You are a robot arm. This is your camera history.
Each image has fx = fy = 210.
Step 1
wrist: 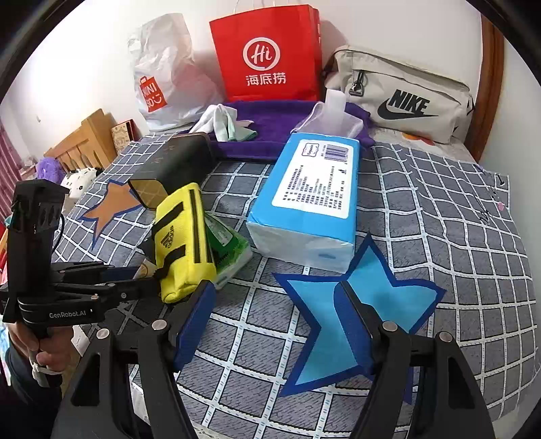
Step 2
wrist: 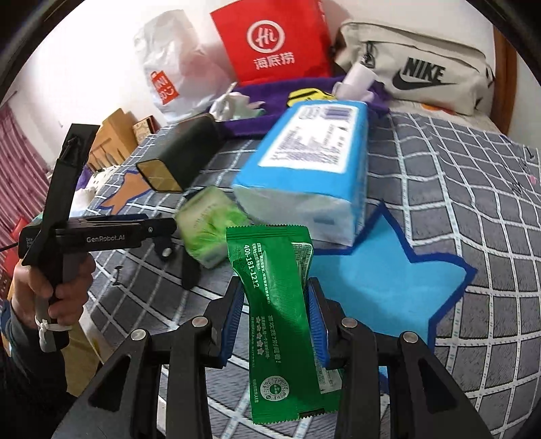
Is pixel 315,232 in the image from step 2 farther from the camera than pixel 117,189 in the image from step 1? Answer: Nope
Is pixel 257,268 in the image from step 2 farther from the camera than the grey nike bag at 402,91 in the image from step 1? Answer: Nope
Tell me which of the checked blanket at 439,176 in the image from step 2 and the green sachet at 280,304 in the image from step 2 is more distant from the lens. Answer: The checked blanket
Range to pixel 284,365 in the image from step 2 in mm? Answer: Approx. 88 mm
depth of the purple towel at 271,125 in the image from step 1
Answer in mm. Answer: Approx. 392 mm
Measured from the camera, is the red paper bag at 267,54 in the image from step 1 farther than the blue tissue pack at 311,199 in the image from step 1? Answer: Yep
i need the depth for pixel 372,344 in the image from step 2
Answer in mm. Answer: Approx. 63 mm
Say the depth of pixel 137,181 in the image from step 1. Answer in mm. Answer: Approx. 231 mm
